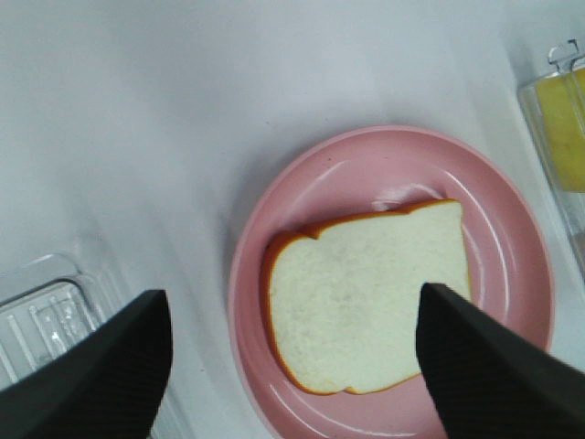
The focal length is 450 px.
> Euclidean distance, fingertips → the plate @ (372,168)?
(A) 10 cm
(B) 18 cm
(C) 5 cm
B
